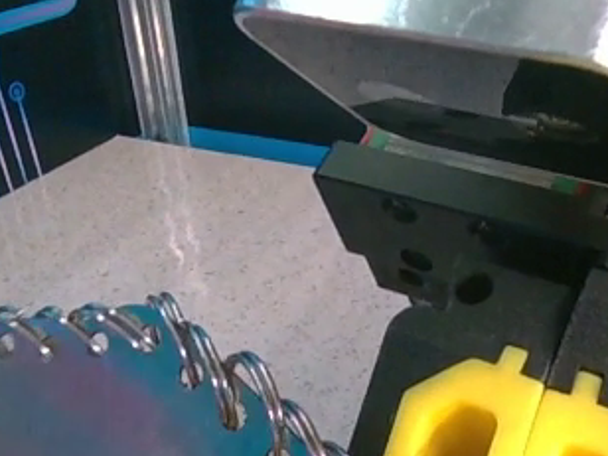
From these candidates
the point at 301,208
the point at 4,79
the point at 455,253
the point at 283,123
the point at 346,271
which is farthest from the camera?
the point at 283,123

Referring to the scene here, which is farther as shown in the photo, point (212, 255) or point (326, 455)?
point (212, 255)

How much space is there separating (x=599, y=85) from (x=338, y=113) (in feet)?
2.502

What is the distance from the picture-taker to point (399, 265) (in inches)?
5.55

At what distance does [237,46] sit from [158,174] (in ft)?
0.557

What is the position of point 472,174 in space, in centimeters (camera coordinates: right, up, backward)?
(2.8, 0.9, -12.3)

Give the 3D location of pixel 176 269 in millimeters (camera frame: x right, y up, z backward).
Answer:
(-98, -33, -623)

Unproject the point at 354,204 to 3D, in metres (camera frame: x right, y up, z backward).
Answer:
(0.009, 0.004, -0.133)

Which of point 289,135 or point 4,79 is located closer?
point 4,79

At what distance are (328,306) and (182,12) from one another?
440 mm

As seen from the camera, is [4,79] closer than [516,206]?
No

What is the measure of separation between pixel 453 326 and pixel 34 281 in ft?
1.815

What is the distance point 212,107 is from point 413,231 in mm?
793

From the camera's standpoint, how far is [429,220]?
0.125 meters

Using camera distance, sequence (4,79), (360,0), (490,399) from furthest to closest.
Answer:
(4,79) > (490,399) > (360,0)

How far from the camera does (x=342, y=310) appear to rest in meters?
0.553

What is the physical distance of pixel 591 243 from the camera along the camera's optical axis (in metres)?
0.109

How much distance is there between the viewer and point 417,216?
0.413 ft

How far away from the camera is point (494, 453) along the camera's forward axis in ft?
0.338

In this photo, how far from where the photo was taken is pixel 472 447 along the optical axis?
11.1cm

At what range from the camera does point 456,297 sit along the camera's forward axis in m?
0.119

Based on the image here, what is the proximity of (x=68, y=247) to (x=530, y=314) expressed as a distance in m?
0.596

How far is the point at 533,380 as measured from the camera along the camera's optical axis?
10.5 centimetres
